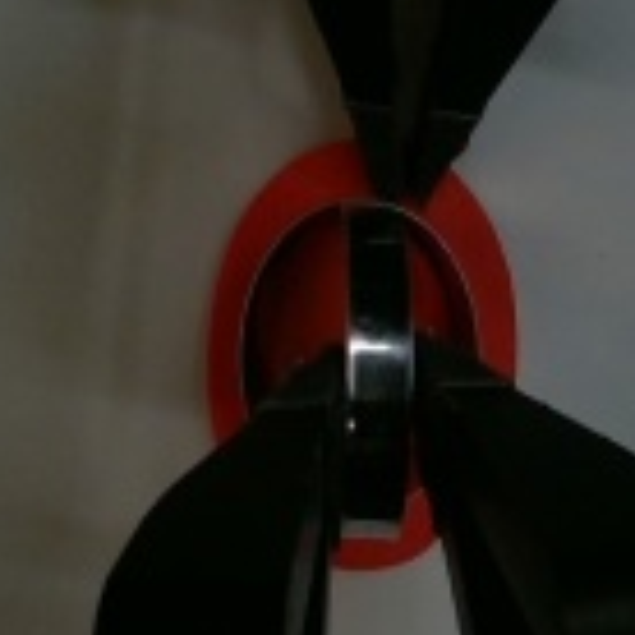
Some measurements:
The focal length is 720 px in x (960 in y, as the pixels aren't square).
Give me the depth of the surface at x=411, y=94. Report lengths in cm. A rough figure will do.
Roughly 19 centimeters
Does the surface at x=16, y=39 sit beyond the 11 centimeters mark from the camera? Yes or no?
Yes
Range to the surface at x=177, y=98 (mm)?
Roughly 189 millimeters
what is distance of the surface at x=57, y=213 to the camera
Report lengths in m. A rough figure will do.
Roughly 0.19 meters
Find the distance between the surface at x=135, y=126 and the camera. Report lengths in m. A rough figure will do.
Roughly 0.19 meters
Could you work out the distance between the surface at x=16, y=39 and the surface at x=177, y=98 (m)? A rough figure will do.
Roughly 0.04 meters
